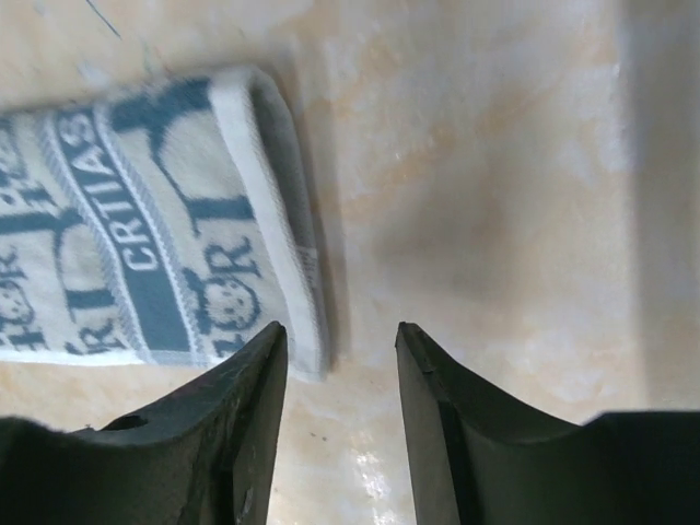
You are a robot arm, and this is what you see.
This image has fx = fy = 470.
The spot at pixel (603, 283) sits 15 centimeters from the camera.
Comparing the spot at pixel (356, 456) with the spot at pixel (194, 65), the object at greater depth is the spot at pixel (356, 456).
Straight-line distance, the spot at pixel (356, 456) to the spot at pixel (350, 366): 5 centimeters.
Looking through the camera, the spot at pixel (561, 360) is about 16 centimeters away.
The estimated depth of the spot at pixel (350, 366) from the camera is 19 centimeters.
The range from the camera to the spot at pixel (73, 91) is 19 centimeters.
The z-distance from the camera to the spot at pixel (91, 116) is 17 centimeters.
